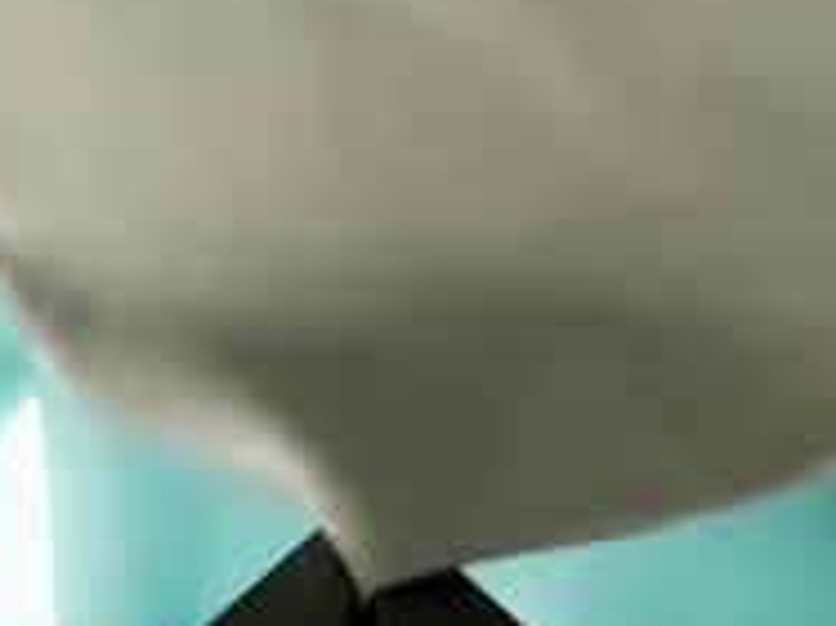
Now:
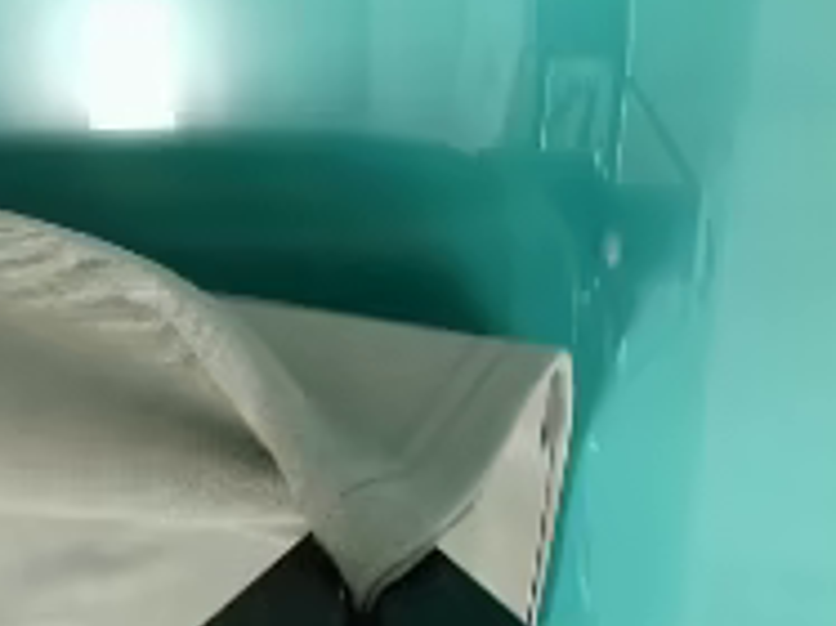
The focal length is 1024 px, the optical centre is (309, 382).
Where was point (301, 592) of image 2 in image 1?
on the gripper
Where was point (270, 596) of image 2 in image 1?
on the gripper
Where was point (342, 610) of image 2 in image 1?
on the gripper
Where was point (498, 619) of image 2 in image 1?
on the gripper
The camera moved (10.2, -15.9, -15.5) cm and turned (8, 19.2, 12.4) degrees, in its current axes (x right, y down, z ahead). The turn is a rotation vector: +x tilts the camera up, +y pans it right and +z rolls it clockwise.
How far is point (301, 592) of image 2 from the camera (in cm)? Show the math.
Match in image 1: it moves with the camera, so can't triangulate
Depth by eye ≈ 13.0 cm
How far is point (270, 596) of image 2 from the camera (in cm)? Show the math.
Match in image 1: it moves with the camera, so can't triangulate
Depth by eye ≈ 12.8 cm
